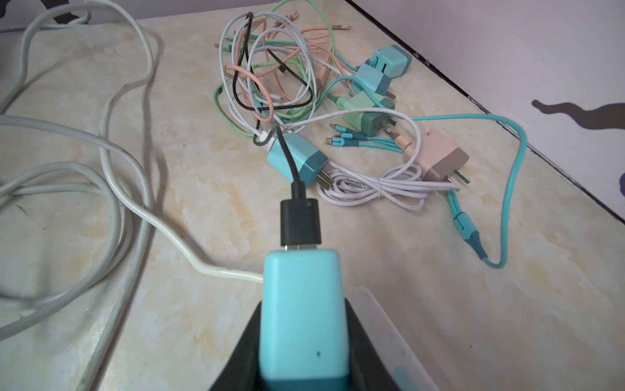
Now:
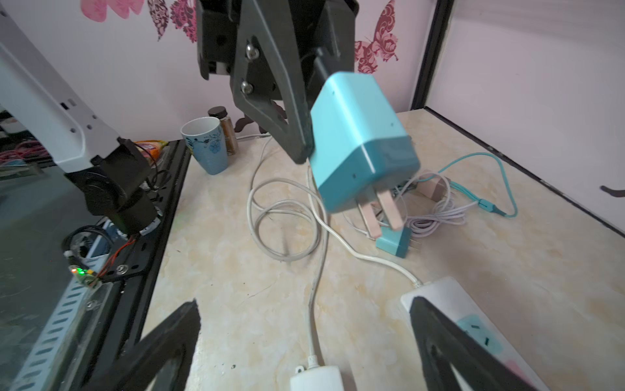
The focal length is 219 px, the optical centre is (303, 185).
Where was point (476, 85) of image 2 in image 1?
out of view
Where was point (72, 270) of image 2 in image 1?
out of view
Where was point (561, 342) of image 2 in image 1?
[502, 346]
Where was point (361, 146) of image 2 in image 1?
moved
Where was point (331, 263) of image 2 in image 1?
[150, 293]
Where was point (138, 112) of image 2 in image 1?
out of view
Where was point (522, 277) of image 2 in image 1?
[455, 247]
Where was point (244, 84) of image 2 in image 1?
moved
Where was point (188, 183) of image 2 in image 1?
out of view
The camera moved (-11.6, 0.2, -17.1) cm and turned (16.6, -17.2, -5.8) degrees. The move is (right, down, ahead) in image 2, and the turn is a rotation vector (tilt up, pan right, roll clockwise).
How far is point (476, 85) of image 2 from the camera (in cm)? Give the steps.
In image 1: out of view, so can't triangulate
Depth by eye ≈ 55.8 cm
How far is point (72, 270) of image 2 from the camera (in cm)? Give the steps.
In image 1: out of view, so can't triangulate
Depth by eye ≈ 32.6 cm
